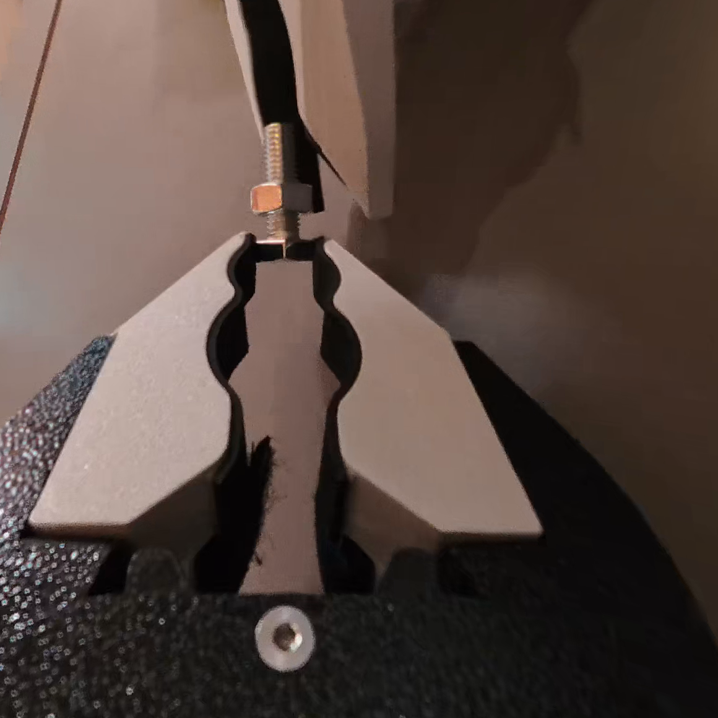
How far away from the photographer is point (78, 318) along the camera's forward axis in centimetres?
26.1

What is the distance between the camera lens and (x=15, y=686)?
46 millimetres

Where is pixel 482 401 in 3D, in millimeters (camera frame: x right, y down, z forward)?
(19, 6, 88)

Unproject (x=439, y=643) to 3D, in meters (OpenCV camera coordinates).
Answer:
(0.007, 0.027, 0.056)

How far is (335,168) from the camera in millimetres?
103

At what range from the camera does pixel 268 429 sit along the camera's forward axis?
164mm

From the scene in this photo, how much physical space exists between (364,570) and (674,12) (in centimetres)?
14.8

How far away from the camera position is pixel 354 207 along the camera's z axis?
15.6 cm

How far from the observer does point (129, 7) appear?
0.30 metres

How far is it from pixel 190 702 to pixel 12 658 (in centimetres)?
1.8

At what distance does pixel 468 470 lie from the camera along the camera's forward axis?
0.08m

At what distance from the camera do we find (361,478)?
73 millimetres

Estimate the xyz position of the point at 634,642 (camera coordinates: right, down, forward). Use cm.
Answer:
(2.8, 2.9, 6.3)

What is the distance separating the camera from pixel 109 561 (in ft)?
0.20
